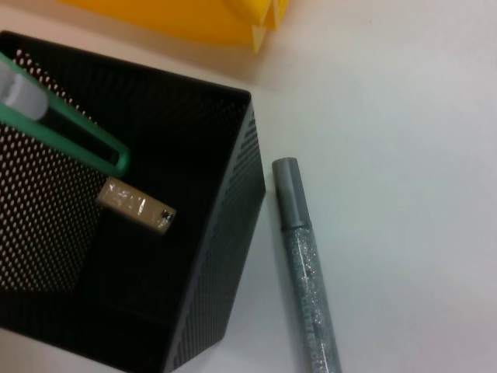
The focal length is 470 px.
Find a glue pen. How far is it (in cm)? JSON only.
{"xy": [305, 264], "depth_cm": 20.5}
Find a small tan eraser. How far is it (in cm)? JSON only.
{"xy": [137, 207], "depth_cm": 19.9}
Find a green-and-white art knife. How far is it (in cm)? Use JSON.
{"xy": [62, 123], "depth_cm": 16.5}
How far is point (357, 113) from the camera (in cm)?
22.6
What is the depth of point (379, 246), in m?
0.210
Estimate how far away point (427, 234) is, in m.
0.210
